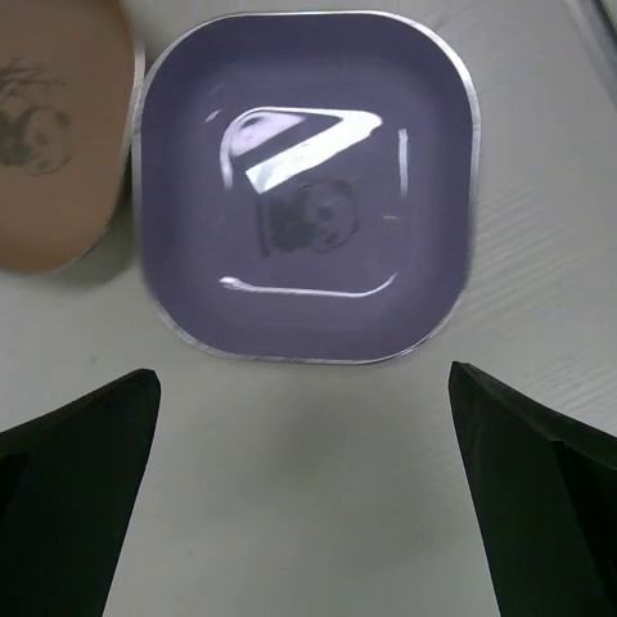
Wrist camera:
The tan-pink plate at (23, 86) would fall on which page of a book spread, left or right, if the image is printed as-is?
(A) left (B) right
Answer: A
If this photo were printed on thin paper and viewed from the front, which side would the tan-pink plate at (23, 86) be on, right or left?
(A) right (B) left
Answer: B
